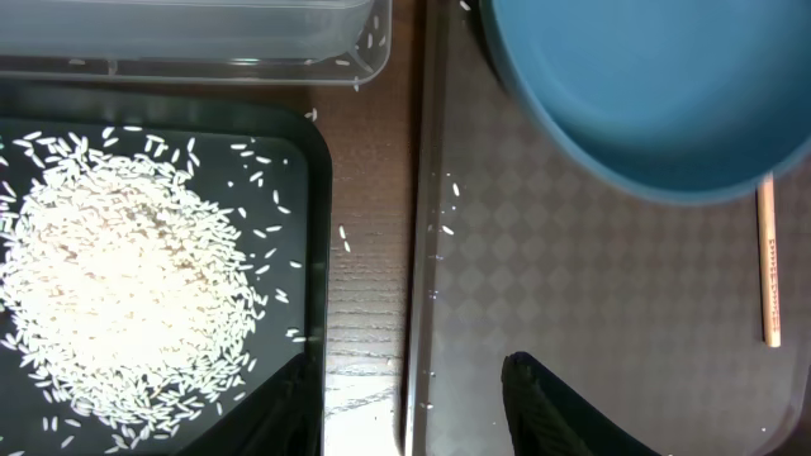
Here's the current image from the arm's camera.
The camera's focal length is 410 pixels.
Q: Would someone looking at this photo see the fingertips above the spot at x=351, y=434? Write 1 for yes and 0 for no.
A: 1
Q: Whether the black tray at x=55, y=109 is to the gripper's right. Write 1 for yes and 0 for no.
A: 0
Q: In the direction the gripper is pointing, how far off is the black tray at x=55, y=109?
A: 0.106 meters
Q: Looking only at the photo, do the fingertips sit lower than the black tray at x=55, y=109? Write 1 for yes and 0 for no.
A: 1
